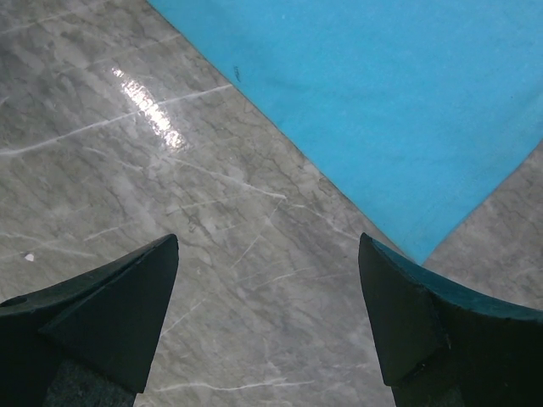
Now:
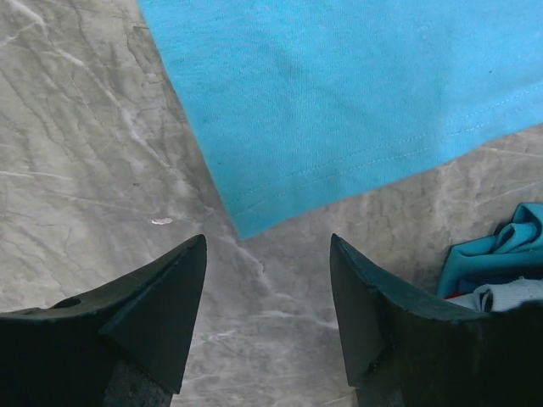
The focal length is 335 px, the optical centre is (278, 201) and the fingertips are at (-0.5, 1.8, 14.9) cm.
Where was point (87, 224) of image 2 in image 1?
[328, 292]
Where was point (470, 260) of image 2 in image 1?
out of view
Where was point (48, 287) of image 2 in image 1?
[318, 347]
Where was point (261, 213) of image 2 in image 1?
[423, 243]
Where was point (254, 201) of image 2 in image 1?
[415, 237]
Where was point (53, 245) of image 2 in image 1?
[314, 313]
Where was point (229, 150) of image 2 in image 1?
[386, 214]
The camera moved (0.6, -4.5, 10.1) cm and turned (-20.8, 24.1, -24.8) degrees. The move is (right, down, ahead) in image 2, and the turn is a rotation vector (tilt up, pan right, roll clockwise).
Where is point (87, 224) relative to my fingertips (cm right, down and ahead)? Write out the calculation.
Same point in image 1: (328, 292)
Lens distortion: small
Without the rotation = (328, 292) rotated by (20.8, -24.1, 24.8) degrees = (171, 153)
Disparity in x = 171 - 87 = 84 px
Pixels from centre = 171 - 278 = -107 px
Depth = (focal length × move right - pixels from centre × move ahead) / disparity = (335 × 0.6 - (-107) × 10.1) / 84 = (201 - (-1080.7)) / 84 = 1281.7 / 84 = 15.3 cm
Right of the camera = (x - centre x) × depth / focal length = (87 - 278) × 15.3 / 335 = -8.7 cm
Down from the camera = (y - centre y) × depth / focal length = (224 - 201) × 15.3 / 335 = 1.1 cm
From the fingertips = (right, down, depth) - fingertips = (-8.7, 1.1, 15.3) - (-0.5, 1.8, 14.9) = (-8.2, -0.7, 0.4) cm
Is that point where the fingertips would close? no
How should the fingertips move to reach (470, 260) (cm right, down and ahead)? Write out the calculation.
Same point in image 1: out of view, so can't triangulate
Depth ≈ 18.1 cm
Right of the camera = (x - centre x) × depth / focal length = (470 - 278) × 18.1 / 335 = 10.4 cm
Down from the camera = (y - centre y) × depth / focal length = (260 - 201) × 18.1 / 335 = 3.2 cm
From the fingertips = (right, down, depth) - fingertips = (10.4, 3.2, 18.1) - (-0.5, 1.8, 14.9) = (10.9, 1.4, 3.2) cm
Is that point where the fingertips would close? no
